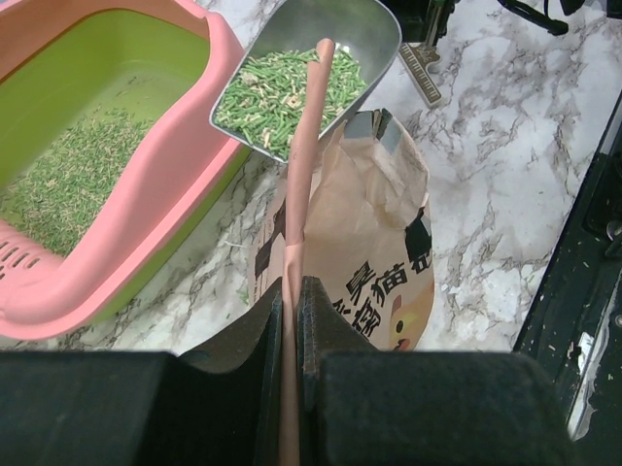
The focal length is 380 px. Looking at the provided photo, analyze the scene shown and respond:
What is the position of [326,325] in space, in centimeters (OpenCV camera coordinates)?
(0.3, 2.1, 9.3)

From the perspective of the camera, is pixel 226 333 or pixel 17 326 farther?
pixel 17 326

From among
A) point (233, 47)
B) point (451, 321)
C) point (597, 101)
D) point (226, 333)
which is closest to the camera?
point (226, 333)

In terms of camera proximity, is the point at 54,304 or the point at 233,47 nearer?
the point at 54,304

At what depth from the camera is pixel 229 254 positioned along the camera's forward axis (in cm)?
41.7

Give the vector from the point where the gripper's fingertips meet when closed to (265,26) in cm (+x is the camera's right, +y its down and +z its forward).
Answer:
(-2.3, -15.0, 8.5)

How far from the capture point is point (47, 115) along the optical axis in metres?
0.464

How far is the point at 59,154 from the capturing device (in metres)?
0.468

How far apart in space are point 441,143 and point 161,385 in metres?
0.481

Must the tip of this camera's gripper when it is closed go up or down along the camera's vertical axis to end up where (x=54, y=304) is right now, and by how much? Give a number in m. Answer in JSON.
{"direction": "down", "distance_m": 0.034}

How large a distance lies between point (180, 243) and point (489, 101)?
1.373 feet

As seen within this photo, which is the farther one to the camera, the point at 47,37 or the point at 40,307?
the point at 47,37

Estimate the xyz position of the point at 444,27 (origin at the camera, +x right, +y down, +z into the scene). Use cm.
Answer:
(9.5, -15.4, 27.5)

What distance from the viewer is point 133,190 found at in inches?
12.01

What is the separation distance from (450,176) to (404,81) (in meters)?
0.153

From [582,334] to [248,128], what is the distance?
1.241 feet

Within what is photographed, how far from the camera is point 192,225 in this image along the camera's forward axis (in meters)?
0.415

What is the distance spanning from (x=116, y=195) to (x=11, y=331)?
13.9cm

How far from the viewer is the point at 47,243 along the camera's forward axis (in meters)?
0.422

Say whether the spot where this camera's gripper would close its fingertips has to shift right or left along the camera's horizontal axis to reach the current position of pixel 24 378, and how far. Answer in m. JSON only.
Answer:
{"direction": "left", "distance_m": 0.017}

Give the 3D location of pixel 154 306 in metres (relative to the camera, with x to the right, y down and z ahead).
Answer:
(-0.168, 0.071, 0.398)

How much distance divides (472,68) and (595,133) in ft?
0.563

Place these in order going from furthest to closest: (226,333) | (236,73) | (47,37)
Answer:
(47,37), (236,73), (226,333)

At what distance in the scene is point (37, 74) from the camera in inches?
17.23

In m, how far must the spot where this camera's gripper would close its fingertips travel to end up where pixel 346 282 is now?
0.051

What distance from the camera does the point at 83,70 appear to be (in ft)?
1.560

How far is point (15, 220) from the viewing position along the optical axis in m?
0.437
